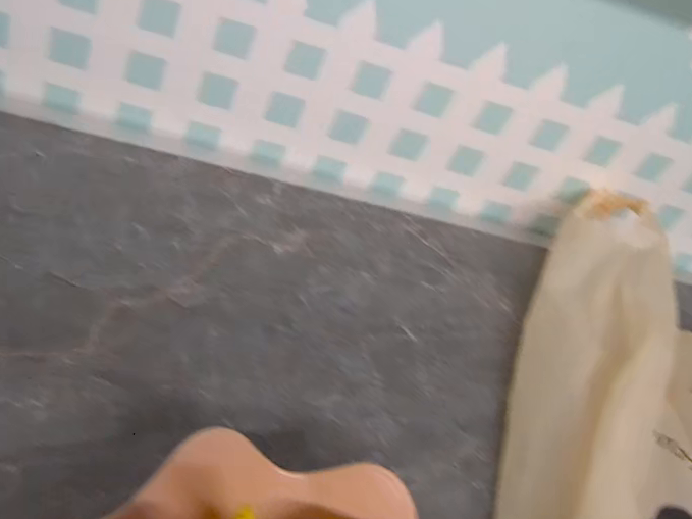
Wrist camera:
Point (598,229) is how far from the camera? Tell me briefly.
Looking through the camera, point (598,229) is about 24.4 inches away.
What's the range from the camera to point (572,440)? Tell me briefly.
Measured from the camera, point (572,440) is 18.9 inches away.
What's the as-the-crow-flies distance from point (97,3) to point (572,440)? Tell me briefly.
Point (97,3) and point (572,440) sit about 17.3 inches from each other.
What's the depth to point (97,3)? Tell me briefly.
From the lens, point (97,3) is about 18.9 inches away.
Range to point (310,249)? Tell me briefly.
The range from the camera to point (310,249) is 21.6 inches.
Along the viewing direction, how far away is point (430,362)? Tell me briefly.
By my estimate, point (430,362) is 20.9 inches from the camera.
